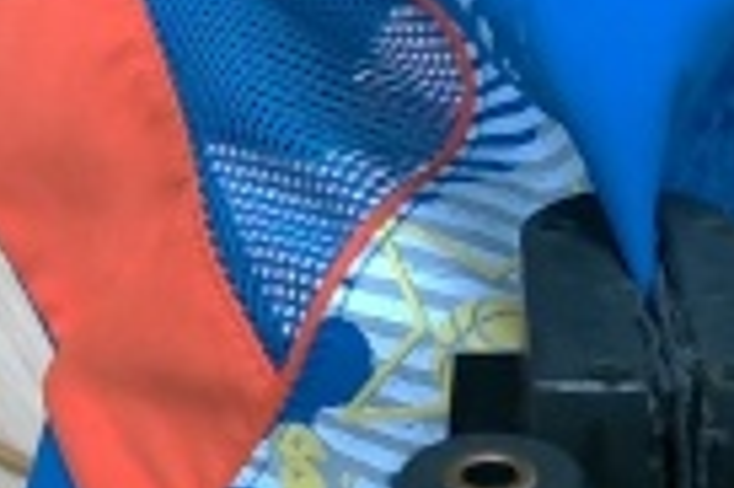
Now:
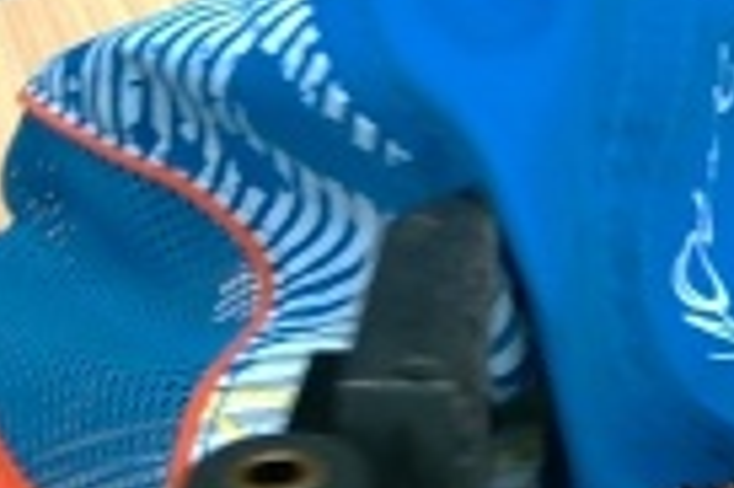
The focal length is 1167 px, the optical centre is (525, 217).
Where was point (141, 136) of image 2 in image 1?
moved
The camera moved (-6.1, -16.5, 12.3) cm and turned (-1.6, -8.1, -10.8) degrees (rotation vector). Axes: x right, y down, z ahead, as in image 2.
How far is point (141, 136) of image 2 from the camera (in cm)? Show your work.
Match in image 1: it moved, so can't triangulate
Depth by eye ≈ 16.1 cm
